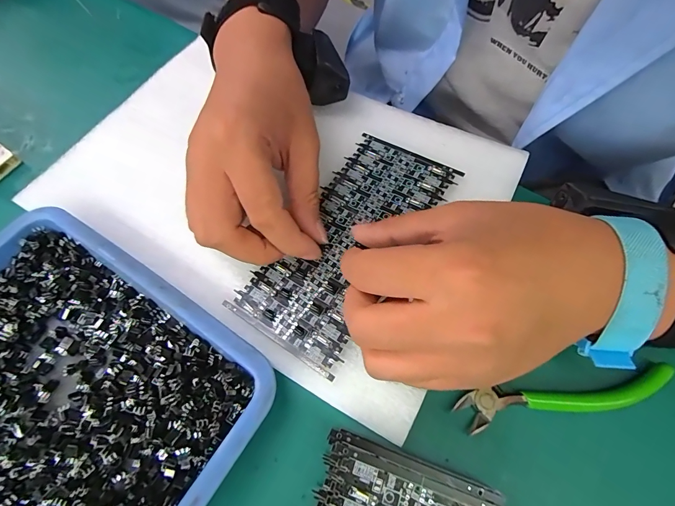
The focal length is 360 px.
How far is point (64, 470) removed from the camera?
0.188 m

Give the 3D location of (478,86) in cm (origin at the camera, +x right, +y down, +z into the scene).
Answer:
(12.7, -15.1, 32.2)

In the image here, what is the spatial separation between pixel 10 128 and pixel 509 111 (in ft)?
1.444

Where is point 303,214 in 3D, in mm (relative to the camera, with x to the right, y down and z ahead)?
(-21, -24, 219)

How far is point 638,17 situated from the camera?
18.2cm

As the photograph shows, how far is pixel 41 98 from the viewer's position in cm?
32.5

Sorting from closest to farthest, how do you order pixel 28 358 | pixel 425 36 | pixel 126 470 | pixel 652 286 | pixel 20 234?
1. pixel 652 286
2. pixel 126 470
3. pixel 28 358
4. pixel 20 234
5. pixel 425 36

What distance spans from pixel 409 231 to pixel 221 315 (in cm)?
12.5

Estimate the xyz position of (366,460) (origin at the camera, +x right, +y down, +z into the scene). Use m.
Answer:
(0.014, 0.099, 0.170)

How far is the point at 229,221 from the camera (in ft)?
0.637

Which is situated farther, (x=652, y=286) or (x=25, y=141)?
(x=25, y=141)

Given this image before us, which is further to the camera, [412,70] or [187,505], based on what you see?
[412,70]

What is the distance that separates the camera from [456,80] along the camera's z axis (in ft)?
1.085

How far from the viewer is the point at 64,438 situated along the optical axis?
194mm

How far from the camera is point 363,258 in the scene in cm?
16.9

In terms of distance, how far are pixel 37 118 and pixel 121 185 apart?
126mm

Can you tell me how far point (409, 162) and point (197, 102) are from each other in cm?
21.4

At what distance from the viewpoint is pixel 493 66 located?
30.2cm

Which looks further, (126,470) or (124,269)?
(124,269)

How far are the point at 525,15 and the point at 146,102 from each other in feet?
1.005

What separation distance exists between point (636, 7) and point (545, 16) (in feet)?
0.200

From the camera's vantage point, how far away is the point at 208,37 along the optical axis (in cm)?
24.8

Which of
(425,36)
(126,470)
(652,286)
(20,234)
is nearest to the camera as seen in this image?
(652,286)
